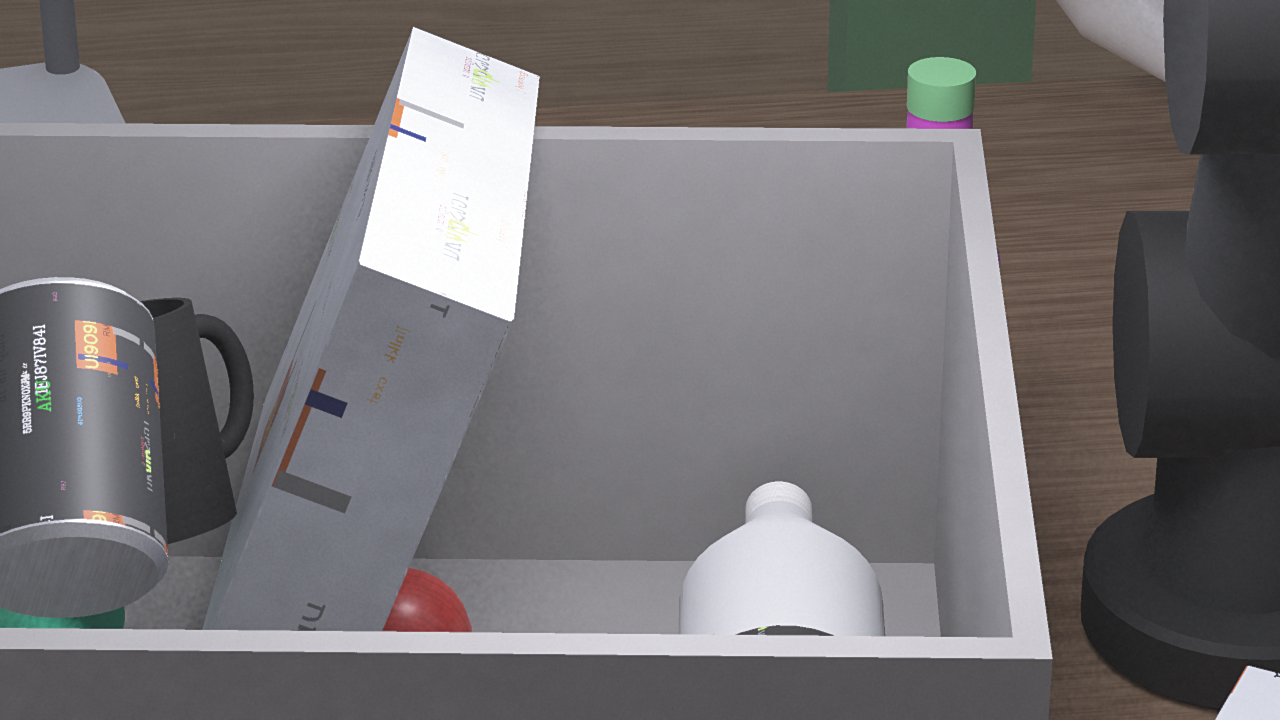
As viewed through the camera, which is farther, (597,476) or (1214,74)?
(597,476)

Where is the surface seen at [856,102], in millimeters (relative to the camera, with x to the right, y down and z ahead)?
(126, -149, 2071)

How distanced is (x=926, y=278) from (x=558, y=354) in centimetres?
16.8

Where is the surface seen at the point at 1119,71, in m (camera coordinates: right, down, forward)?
(0.536, -0.322, 3.989)

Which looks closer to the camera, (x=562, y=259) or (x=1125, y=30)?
(x=562, y=259)

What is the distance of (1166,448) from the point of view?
1.510 meters

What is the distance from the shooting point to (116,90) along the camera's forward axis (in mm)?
3956

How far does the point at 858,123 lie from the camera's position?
80.61 inches

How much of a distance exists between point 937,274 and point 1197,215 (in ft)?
0.489

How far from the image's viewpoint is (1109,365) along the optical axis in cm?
180.8

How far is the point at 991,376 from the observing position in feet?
4.476

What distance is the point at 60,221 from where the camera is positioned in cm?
156.6

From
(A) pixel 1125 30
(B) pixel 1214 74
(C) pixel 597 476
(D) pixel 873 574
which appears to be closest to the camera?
(B) pixel 1214 74

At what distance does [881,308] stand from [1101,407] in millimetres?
233

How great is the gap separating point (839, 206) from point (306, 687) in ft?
1.420

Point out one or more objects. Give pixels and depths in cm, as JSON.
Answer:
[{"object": "box", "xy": [385, 351], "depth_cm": 126.6}]

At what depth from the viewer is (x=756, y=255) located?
156.7 cm

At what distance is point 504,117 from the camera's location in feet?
4.809
